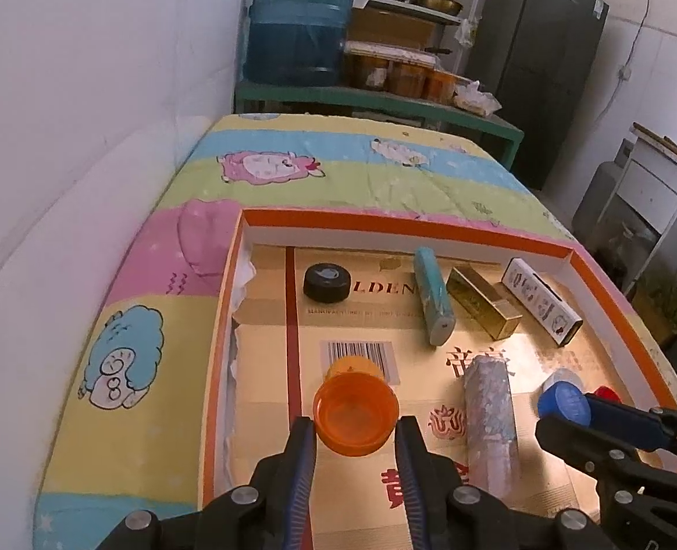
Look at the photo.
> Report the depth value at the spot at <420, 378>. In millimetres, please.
The spot at <420, 378> sits about 183 mm away.
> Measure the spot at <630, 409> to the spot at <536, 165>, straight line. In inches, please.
Somewhere around 89.3 in.
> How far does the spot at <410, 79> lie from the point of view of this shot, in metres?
Estimated at 0.886 m.
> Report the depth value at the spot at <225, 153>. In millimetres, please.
Depth: 420 mm.
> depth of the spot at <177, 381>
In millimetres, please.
About 167 mm.
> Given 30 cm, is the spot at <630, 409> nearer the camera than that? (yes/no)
yes
